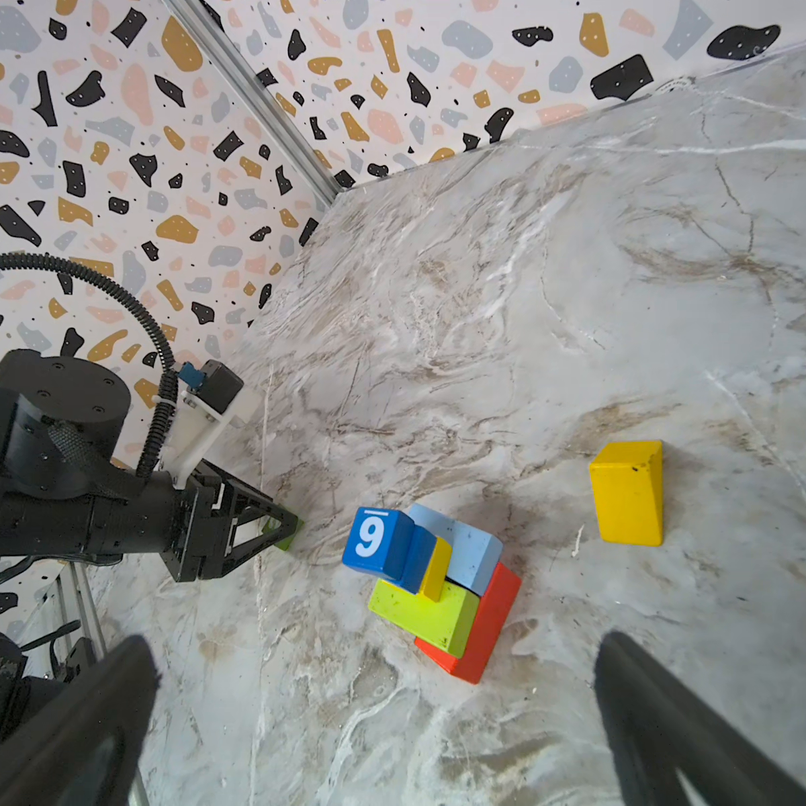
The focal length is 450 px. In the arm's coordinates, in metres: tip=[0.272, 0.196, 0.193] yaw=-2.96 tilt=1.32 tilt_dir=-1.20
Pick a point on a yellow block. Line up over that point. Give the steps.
Yellow block: at (628, 492)
Spot straight below the gripper: (613, 775)
Offset right in the image ≈ 0.053 m
Offset up in the image ≈ 0.103 m
Image right, in the arm's axes = (cos(yaw), sin(yaw)) = (cos(-2.96), sin(-2.96)) = (-0.984, -0.181)
Image up, in the arm's axes = (-sin(yaw), cos(yaw)) = (0.181, -0.984)
Move = offset right · image right + offset up · image up = 0.053 · (-0.984, -0.181) + 0.103 · (0.181, -0.984) = (-0.034, -0.111) m
Target = tip + move = (0.272, 0.196) + (-0.034, -0.111) = (0.238, 0.085) m
Length of the move = √((-0.034)² + (-0.111)²) = 0.116 m
Lined up already (within 0.02 m)? 0.116 ≥ 0.02, so no
